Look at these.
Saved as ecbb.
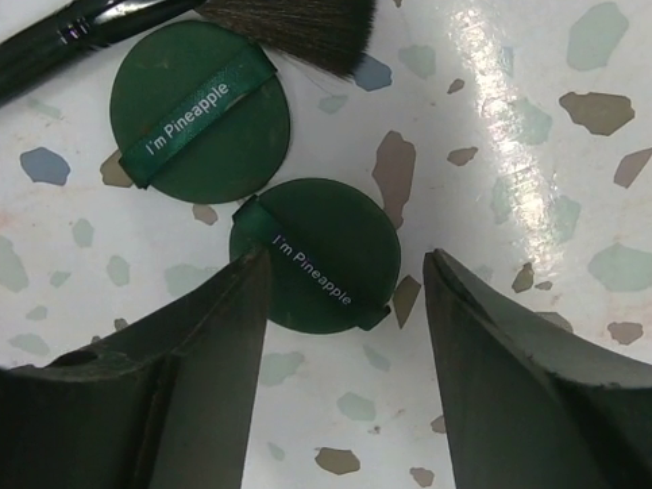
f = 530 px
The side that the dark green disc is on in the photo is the left.
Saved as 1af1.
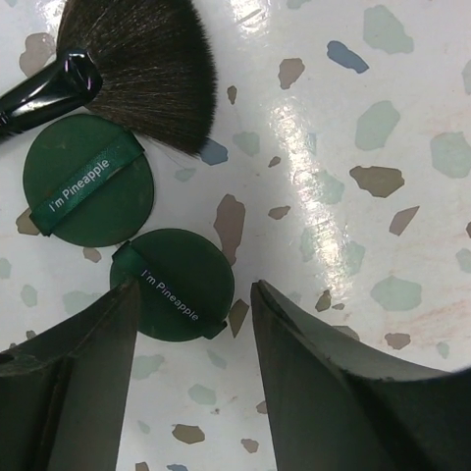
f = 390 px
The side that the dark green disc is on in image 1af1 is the left.
